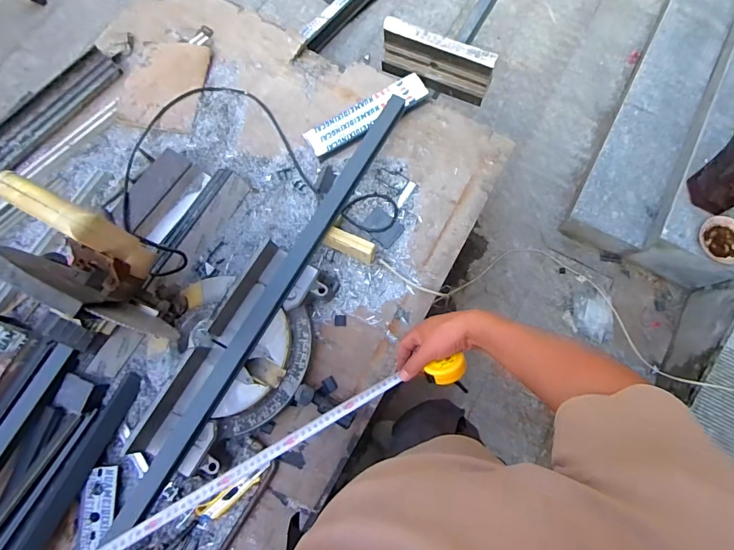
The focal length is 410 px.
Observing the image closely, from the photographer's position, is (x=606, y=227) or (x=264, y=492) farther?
(x=606, y=227)

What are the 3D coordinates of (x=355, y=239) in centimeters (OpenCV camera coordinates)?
(-2.0, -8.2, 93.4)

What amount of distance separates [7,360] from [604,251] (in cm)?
187.0

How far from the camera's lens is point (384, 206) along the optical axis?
98.9 cm

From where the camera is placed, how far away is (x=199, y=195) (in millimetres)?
1013

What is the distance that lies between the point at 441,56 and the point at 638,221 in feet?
3.368

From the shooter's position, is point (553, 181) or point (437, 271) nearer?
point (437, 271)

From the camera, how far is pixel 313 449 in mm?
882

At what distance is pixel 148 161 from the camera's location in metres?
1.062

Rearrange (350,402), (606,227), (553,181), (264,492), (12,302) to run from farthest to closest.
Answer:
(553,181) > (606,227) > (12,302) > (264,492) > (350,402)

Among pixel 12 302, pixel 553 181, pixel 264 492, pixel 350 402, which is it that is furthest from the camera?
pixel 553 181

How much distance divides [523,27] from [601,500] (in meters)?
2.221

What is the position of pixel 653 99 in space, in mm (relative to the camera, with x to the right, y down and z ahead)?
(1211, -741, 1595)

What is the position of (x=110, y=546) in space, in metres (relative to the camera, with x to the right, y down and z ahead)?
(-0.336, 0.361, 0.582)

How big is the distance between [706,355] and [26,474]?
185.7cm

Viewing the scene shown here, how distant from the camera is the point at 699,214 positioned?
1338mm

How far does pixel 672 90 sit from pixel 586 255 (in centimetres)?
81.6

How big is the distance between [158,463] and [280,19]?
191.4 centimetres

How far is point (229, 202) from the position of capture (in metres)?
1.003

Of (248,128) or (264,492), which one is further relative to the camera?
(248,128)

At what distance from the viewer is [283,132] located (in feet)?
3.498

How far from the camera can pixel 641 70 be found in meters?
1.645

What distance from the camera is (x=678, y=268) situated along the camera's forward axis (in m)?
1.472
